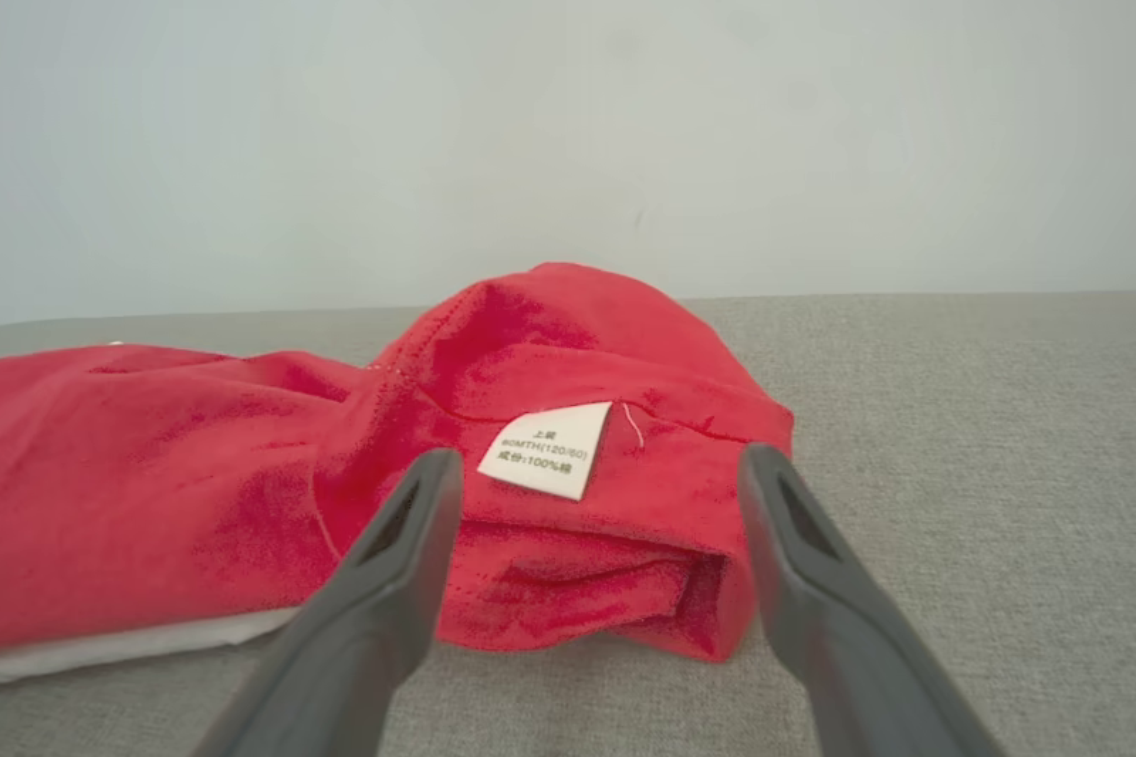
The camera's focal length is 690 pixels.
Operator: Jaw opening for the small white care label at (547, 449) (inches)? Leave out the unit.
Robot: 1
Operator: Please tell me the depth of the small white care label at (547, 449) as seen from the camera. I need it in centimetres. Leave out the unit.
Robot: 17
